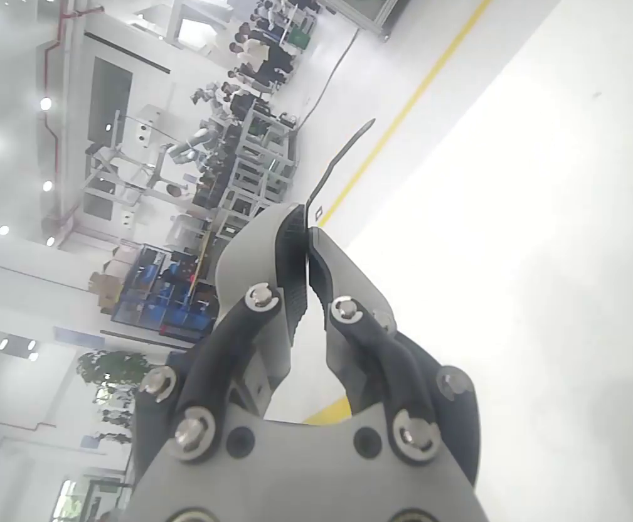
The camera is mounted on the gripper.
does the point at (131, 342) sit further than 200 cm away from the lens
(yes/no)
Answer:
Yes.
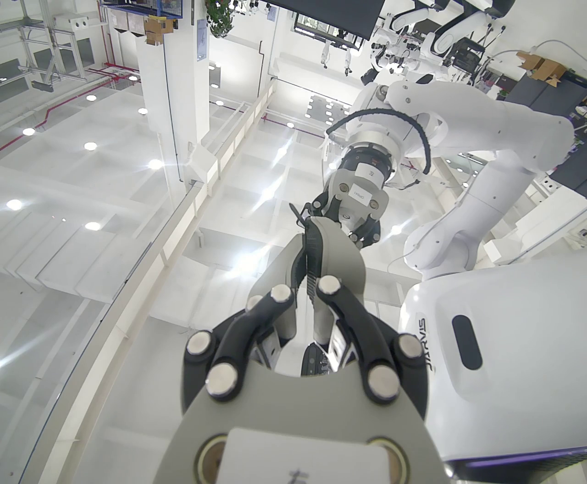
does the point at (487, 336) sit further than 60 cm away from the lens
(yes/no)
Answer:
No.
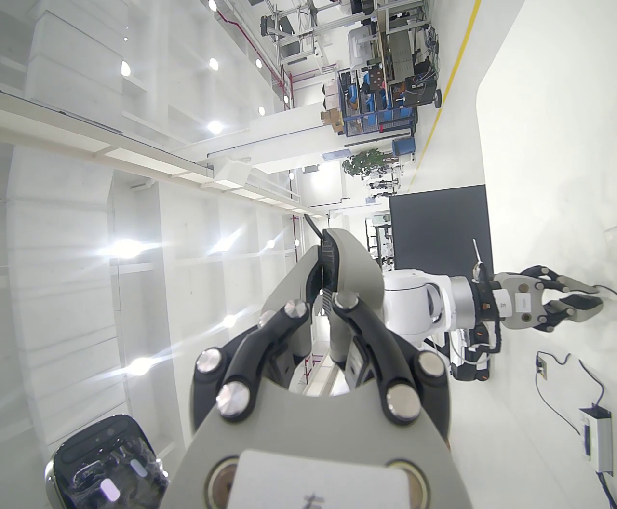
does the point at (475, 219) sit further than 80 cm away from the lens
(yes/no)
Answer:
Yes.
